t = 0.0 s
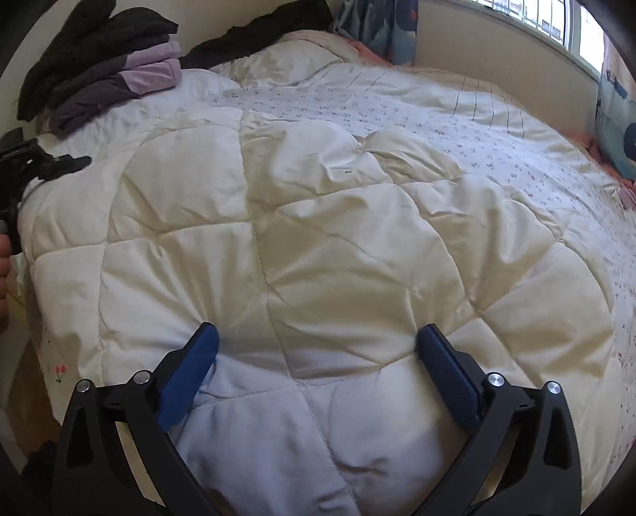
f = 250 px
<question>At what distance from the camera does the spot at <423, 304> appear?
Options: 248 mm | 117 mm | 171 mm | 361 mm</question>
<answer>117 mm</answer>
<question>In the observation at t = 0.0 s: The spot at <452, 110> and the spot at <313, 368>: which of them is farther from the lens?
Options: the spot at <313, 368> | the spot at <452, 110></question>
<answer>the spot at <452, 110></answer>
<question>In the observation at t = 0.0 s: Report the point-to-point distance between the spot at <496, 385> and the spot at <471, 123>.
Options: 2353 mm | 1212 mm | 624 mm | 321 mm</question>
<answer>624 mm</answer>
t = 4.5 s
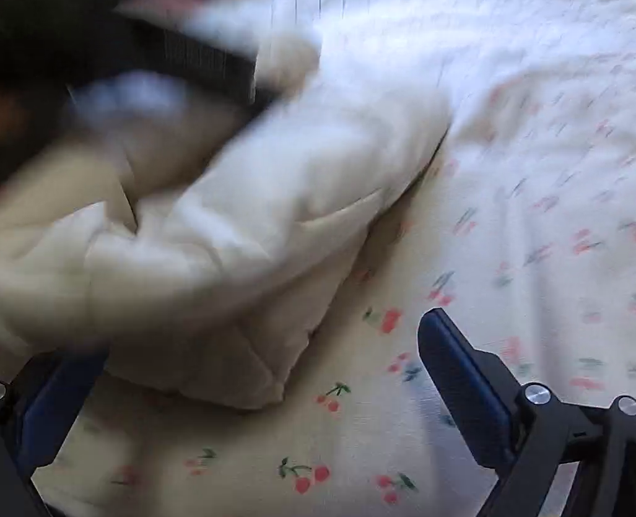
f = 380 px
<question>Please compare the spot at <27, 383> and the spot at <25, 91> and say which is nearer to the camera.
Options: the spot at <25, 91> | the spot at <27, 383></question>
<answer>the spot at <27, 383></answer>
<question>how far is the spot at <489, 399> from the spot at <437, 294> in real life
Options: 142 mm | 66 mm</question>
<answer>66 mm</answer>
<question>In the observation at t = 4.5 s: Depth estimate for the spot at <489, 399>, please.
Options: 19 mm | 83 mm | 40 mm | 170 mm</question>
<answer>83 mm</answer>
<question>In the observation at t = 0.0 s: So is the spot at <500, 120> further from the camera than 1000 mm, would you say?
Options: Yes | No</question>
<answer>No</answer>
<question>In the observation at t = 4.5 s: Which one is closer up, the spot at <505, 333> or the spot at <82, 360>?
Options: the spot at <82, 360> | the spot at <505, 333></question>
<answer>the spot at <82, 360></answer>
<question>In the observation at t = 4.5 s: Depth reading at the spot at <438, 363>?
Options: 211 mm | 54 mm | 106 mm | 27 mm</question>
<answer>106 mm</answer>
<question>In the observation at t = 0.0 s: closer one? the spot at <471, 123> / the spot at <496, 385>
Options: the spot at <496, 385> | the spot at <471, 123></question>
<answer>the spot at <496, 385></answer>
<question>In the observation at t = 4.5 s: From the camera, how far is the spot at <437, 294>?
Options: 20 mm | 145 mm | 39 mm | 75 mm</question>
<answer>145 mm</answer>
